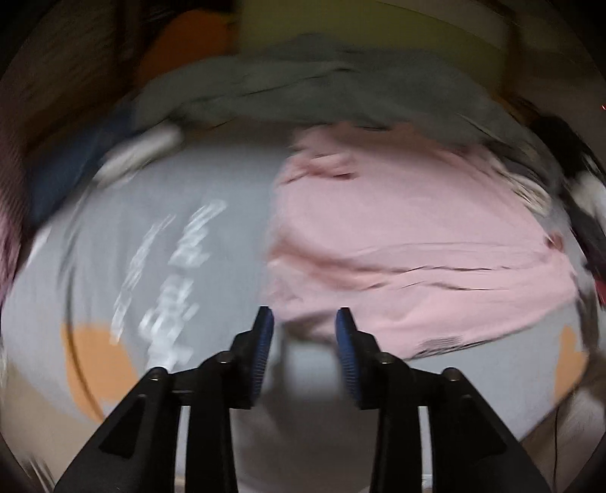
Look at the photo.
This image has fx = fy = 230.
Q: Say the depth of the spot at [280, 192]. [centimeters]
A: 28.6 cm or so.
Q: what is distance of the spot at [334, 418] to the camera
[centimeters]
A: About 12.2 cm.
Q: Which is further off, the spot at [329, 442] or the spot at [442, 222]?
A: The spot at [442, 222], I'd say.
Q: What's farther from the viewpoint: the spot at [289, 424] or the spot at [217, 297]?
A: My answer is the spot at [217, 297].
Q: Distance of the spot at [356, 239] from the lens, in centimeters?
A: Approximately 23.0 cm.
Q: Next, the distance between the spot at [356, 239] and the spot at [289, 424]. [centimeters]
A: ~17.7 cm
